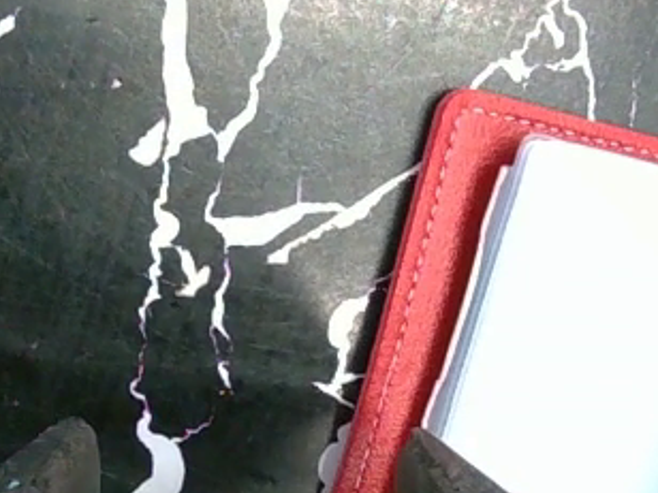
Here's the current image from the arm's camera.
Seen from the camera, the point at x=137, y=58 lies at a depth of 14 cm.
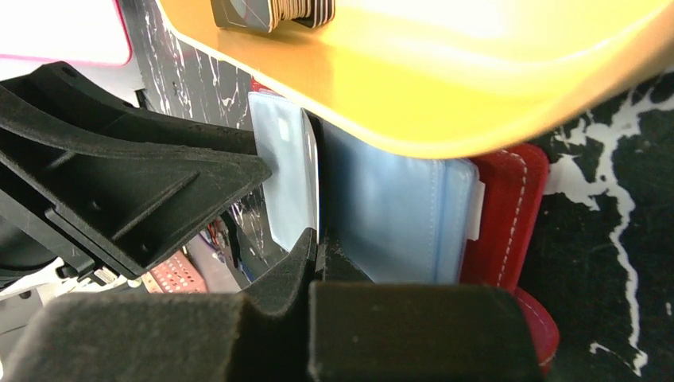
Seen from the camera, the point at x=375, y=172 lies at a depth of 12 cm.
